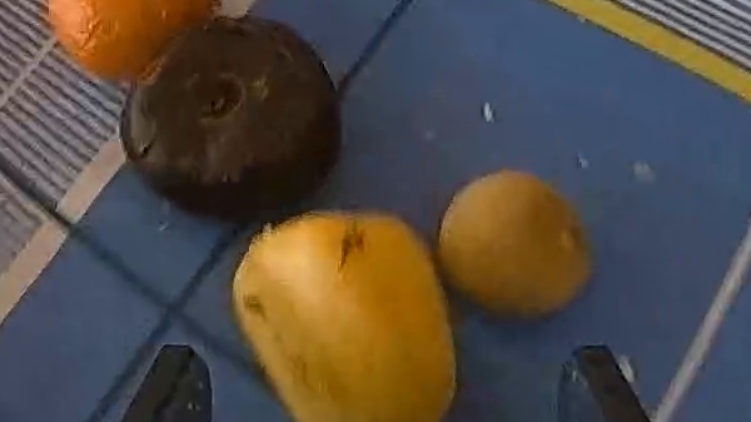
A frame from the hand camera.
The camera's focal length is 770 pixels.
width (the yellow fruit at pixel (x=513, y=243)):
2.9 cm
